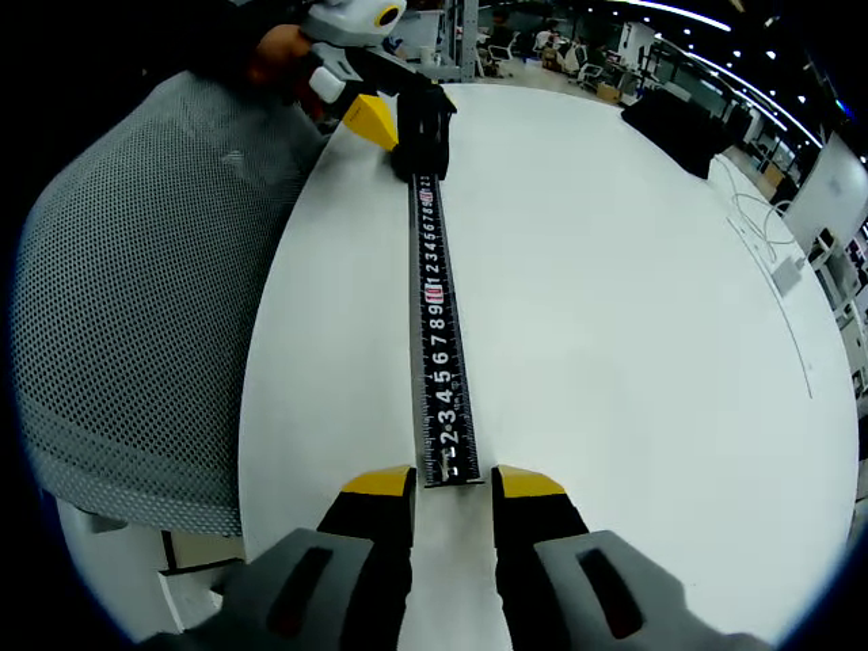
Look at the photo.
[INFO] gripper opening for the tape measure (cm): 2.6
